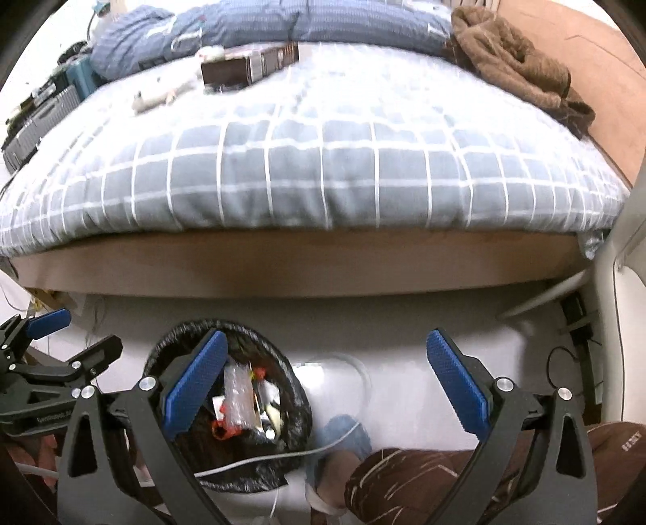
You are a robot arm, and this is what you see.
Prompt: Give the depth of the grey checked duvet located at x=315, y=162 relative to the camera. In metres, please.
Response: 0.193 metres

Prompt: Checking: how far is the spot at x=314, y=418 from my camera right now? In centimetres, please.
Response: 50.0 centimetres

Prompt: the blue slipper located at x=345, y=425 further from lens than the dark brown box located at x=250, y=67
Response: yep

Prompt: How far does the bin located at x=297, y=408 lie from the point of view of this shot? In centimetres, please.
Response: 29.4 centimetres

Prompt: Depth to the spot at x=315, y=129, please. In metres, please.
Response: 0.199 metres

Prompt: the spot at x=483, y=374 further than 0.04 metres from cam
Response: yep

